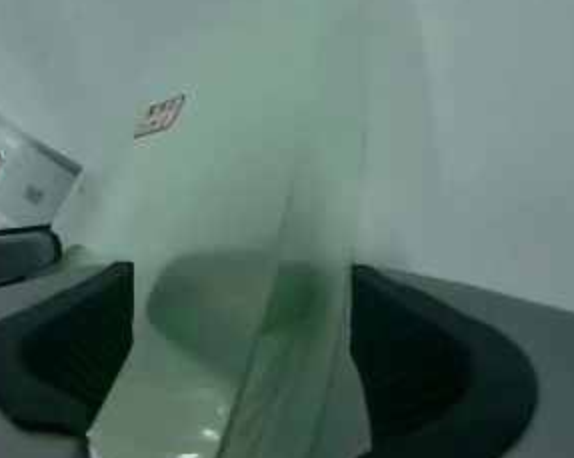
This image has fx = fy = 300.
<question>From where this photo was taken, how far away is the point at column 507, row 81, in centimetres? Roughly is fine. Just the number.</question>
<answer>13</answer>
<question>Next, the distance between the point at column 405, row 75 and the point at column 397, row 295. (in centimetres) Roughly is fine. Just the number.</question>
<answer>14</answer>
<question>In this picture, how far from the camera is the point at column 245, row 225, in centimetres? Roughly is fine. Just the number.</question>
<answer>10</answer>
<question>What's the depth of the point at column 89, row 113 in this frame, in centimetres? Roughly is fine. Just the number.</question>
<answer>71</answer>
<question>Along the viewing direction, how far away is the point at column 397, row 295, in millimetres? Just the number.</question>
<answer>80</answer>
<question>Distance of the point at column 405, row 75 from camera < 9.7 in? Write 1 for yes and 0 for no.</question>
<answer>1</answer>
